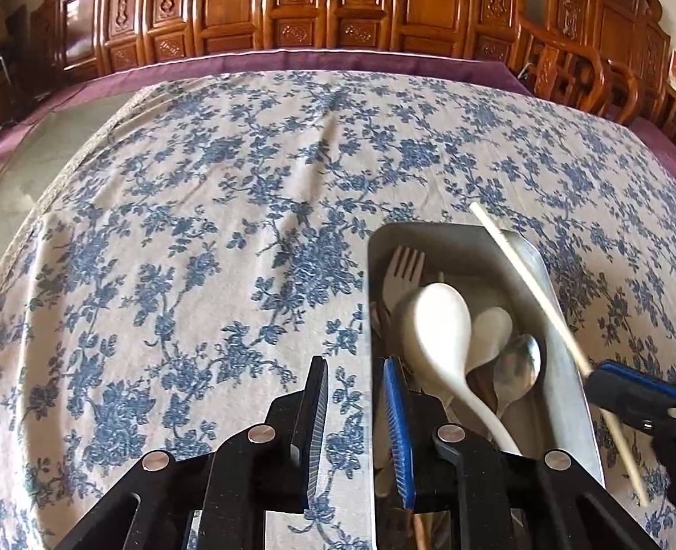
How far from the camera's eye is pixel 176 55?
1031mm

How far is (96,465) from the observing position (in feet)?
0.54

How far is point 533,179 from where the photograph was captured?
1.196 ft

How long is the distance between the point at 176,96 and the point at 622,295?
0.68m

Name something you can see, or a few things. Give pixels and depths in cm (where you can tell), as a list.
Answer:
- pale fork (402,266): 24.5 cm
- metal tray (565,381): 16.9 cm
- white ladle (443,324): 17.8 cm
- metal spoon (519,365): 19.4 cm
- pale wooden chopstick (528,280)
- blue floral tablecloth (221,246): 28.4 cm

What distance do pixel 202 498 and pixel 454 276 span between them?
235 millimetres

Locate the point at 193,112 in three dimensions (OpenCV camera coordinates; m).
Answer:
(-0.218, -0.242, 0.451)

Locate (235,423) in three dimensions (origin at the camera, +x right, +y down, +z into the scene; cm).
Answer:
(-6.4, 9.0, 19.4)

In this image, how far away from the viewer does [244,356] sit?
223mm

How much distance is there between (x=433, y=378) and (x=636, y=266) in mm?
305

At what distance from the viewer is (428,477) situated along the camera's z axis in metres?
0.07

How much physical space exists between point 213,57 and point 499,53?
100.9cm

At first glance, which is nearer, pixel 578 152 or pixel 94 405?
pixel 94 405

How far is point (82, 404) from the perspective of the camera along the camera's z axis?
0.623 ft

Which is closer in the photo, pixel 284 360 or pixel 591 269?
pixel 284 360

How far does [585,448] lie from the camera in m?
0.14

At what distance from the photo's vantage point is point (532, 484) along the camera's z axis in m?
0.06

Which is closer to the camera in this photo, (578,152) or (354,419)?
(354,419)
